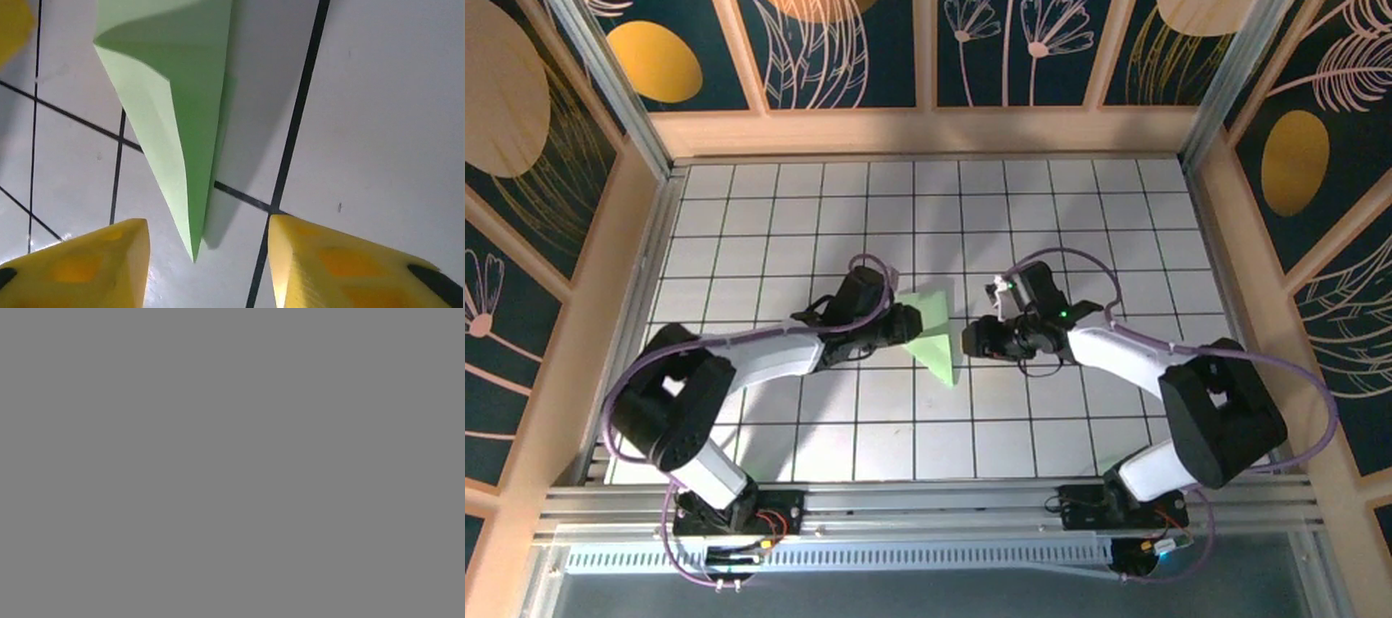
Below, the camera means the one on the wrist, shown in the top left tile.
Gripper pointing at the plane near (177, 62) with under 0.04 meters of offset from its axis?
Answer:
yep
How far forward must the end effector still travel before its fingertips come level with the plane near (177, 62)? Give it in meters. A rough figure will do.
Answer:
0.09 meters
